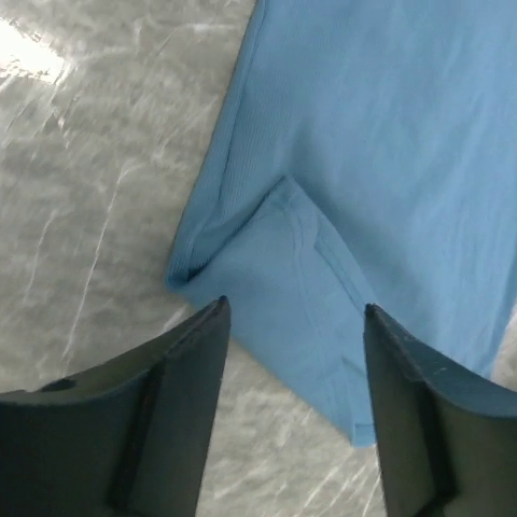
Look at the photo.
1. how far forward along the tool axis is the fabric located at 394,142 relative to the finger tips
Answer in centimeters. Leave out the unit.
16.1
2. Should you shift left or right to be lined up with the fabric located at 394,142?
right
